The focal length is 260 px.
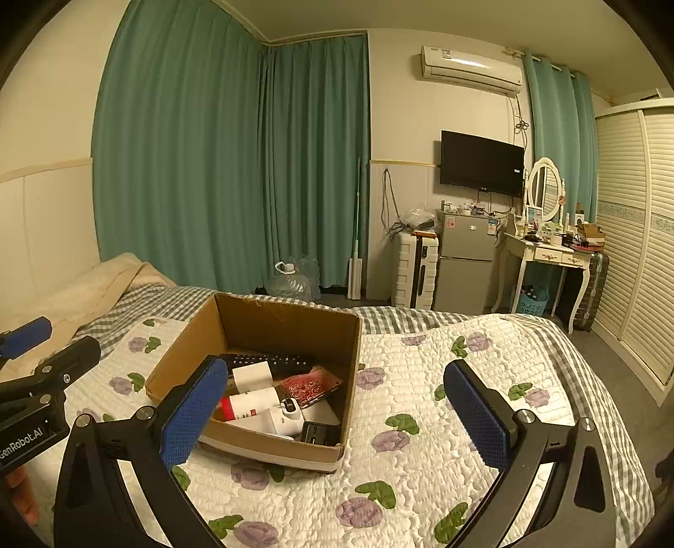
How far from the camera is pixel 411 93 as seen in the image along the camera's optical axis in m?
1.647

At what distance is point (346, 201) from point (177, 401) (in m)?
2.174

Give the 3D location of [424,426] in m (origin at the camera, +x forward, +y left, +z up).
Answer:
(0.282, -0.113, -0.183)

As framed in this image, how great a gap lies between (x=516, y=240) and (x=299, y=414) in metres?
1.922

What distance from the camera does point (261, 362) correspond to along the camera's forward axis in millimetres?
359

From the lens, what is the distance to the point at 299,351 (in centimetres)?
39.4

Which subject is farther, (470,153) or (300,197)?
(300,197)

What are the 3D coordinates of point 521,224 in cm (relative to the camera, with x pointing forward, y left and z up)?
(157.1, -140.9, 45.0)

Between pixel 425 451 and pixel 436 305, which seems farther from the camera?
pixel 436 305

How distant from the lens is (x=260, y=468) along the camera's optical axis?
0.806ft

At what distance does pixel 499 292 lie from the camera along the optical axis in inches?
73.67

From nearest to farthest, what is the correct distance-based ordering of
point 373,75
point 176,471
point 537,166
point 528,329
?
point 176,471, point 528,329, point 537,166, point 373,75

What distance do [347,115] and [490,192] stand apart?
1336 mm

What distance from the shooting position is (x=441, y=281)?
1691 millimetres

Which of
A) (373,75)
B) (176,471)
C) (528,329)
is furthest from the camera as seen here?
(373,75)

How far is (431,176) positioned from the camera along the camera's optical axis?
72.26 inches

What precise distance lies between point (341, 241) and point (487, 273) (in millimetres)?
1233

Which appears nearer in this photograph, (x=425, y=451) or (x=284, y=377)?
(x=425, y=451)

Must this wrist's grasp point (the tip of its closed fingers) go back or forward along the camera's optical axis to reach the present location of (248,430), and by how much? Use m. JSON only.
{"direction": "forward", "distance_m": 0.064}

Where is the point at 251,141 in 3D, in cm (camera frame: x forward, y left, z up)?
(183.0, 69.7, 117.0)

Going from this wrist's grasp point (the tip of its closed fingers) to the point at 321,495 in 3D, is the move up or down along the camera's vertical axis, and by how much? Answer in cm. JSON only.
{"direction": "down", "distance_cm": 19.4}

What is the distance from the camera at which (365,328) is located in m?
0.477

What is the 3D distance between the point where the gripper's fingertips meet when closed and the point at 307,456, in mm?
150

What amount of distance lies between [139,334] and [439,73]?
239.0 cm

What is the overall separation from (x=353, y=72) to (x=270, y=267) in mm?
1947

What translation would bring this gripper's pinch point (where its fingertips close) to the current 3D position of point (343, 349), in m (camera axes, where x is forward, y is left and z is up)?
(0.244, -0.010, -0.060)

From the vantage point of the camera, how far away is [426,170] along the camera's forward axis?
1.828m
